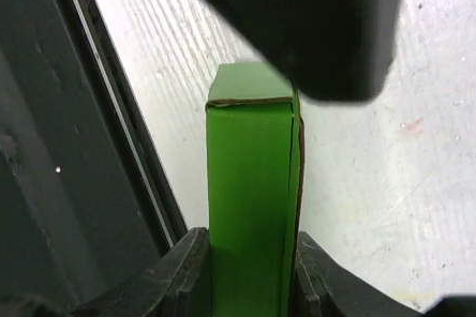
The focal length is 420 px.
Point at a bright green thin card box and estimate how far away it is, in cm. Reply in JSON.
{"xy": [253, 106], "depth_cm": 11.2}
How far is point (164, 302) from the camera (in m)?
0.081
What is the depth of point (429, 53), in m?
0.190
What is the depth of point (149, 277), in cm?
9.4
